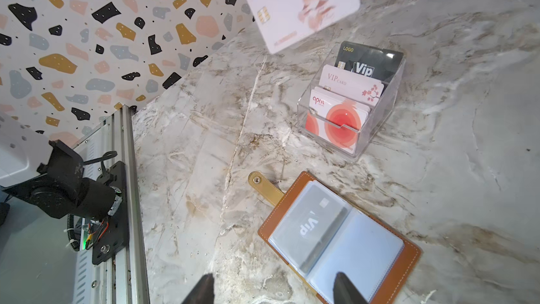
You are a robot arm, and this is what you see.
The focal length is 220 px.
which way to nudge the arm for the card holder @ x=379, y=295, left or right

right

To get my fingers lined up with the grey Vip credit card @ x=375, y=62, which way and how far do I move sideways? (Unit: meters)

right by 0.134m

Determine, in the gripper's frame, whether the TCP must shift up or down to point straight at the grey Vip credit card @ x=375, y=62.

up

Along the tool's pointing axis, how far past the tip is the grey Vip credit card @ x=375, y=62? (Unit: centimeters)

about 23.6cm

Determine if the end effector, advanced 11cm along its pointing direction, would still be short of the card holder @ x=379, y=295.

no

